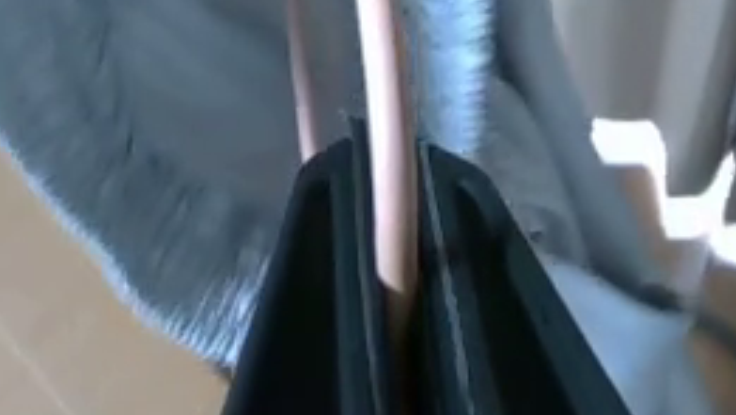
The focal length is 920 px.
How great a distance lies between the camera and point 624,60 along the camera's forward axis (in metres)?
1.074

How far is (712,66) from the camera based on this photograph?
3.285 ft

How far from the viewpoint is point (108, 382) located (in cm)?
120.8

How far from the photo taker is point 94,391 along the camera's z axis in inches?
47.41

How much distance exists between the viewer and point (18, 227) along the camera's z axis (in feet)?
4.568

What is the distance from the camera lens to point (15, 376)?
124.6cm

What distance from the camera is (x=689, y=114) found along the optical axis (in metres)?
1.094

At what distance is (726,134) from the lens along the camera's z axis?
1094 millimetres

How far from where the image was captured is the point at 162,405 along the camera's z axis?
46.09 inches
